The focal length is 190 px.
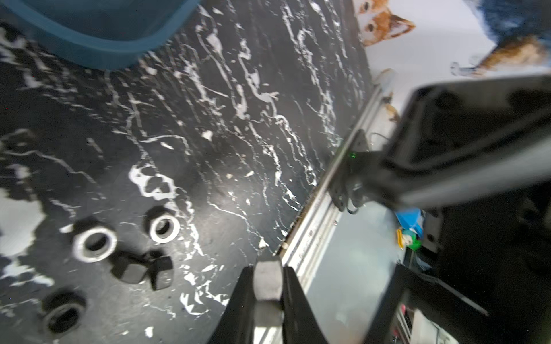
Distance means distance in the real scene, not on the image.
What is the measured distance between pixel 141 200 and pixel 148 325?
10.7 centimetres

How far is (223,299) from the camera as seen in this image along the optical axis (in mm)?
223

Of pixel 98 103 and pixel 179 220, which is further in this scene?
pixel 179 220

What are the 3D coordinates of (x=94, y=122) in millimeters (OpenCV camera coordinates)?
(-136, -33, 149)

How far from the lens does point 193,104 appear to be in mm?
201

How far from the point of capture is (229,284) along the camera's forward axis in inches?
9.03

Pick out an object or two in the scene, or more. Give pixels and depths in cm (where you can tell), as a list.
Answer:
- dull grey metal hex nut [267, 290]: 7.9 cm
- blurred black arm link [477, 133]
- teal-blue plastic storage box [98, 44]: 10.2 cm
- aluminium rail [316, 220]: 34.7 cm
- black white-veined marble desktop [226, 119]: 22.7 cm

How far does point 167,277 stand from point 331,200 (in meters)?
0.303

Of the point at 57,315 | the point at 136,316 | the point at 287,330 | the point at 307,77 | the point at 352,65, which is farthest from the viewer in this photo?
the point at 352,65

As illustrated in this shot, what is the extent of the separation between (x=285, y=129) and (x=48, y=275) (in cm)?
27.0

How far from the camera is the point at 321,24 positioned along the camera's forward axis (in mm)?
360

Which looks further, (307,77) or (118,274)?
(307,77)

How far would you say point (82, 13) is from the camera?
141 mm

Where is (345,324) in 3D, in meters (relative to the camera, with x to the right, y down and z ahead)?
(0.166, 0.323, 0.422)

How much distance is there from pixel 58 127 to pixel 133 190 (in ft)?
0.207

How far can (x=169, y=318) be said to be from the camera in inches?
7.28

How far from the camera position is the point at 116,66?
0.149m

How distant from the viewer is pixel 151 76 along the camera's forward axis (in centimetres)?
17.5
